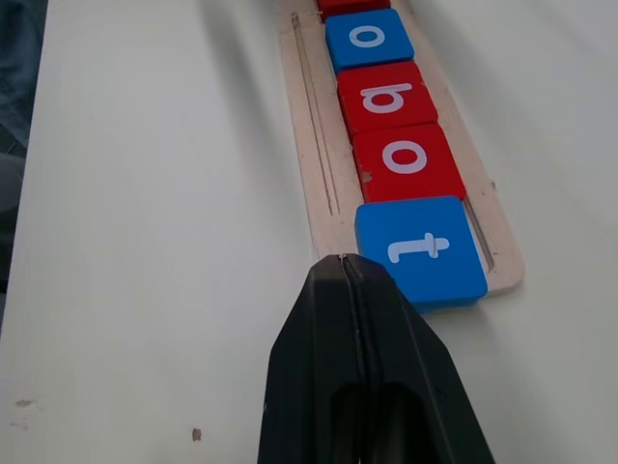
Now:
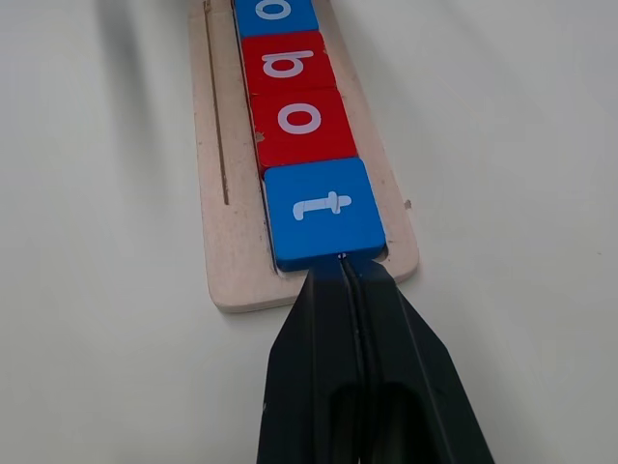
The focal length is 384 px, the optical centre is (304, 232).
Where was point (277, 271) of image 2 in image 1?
hidden
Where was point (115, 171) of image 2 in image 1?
[218, 193]
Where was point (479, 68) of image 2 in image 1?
[564, 88]
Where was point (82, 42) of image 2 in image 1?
[179, 70]
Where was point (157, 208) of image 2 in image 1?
[260, 229]
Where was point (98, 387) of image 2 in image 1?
[218, 394]
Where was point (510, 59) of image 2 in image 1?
[596, 78]
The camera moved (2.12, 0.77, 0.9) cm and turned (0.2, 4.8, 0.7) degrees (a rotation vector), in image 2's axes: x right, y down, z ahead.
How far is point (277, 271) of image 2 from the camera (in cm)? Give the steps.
In image 1: hidden, so can't triangulate
Depth by eye ≈ 10.9 cm
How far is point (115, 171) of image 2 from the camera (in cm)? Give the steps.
In image 1: (218, 193)
Lens distortion: small
With the camera's turn undone = (218, 193) rotated by (-0.2, -4.8, -0.7) degrees = (183, 195)
Disparity in x = 183 - 115 = 68 px
Pixels from centre = 183 - 304 = -121 px
Depth = (focal length × move right - pixels from centre × move ahead) / disparity = (384 × 2.12 - (-121) × 0.9) / 68 = (814.08 - (-108.9)) / 68 = 922.98 / 68 = 13.6 cm
